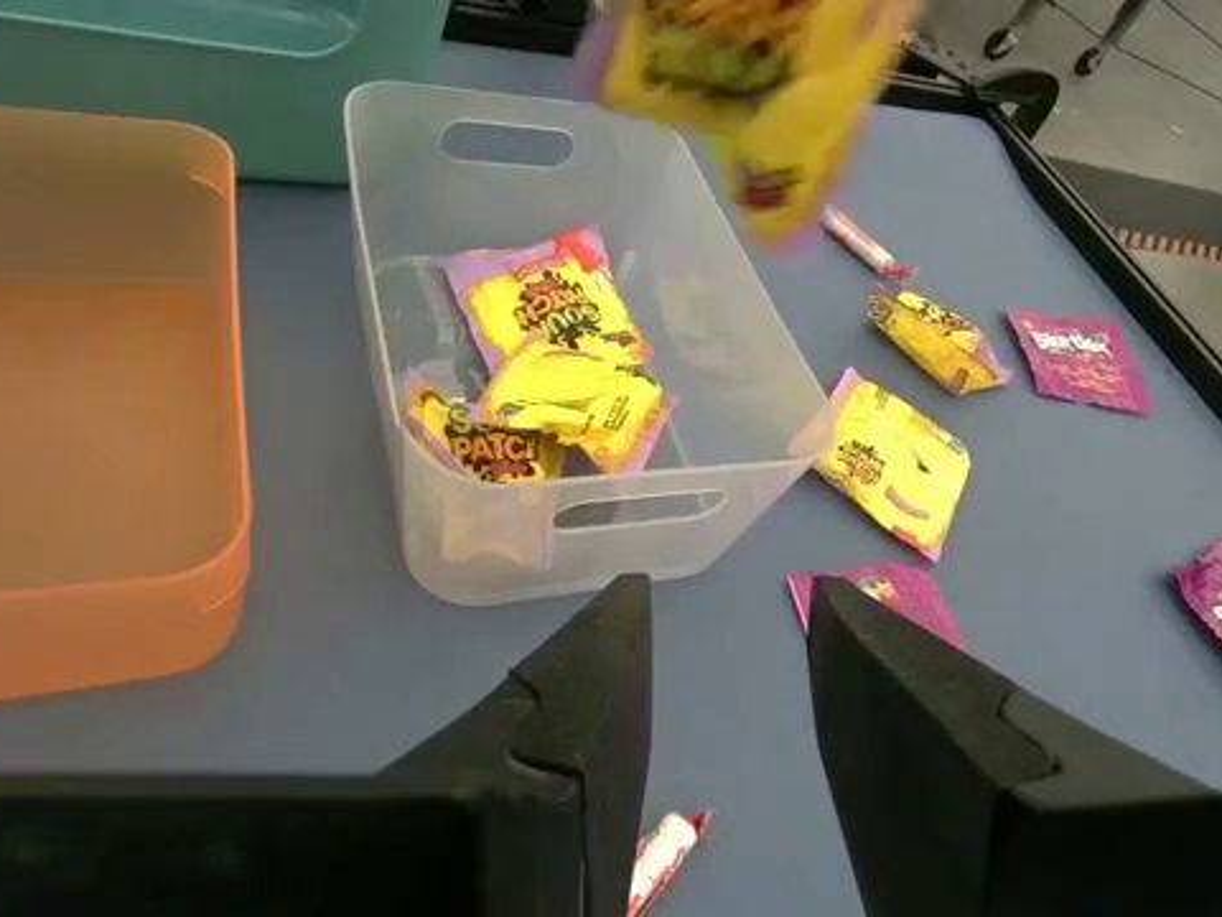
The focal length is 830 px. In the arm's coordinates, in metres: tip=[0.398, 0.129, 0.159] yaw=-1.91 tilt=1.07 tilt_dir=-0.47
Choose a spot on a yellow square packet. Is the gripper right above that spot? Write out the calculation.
Yellow square packet: at (759, 72)
Going straight down, the gripper lands at: (560, 899)
Offset right in the picture ~ 0.001 m
Offset up in the picture ~ 0.096 m
Picture right, in the arm's axes = (cos(yaw), sin(yaw)) = (cos(-1.91), sin(-1.91)) = (-0.333, -0.943)
Picture up, in the arm's axes = (-sin(yaw), cos(yaw)) = (0.943, -0.333)
Move = offset right * picture right + offset up * picture up = 0.001 * (-0.333, -0.943) + 0.096 * (0.943, -0.333) = (0.090, -0.033) m
Target = tip + move = (0.398, 0.129) + (0.090, -0.033) = (0.488, 0.096) m
Length of the move = sqrt(0.090**2 + (-0.033)**2) = 0.096 m
Lined up (within 0.02 m)? 0.096 >= 0.02, so no
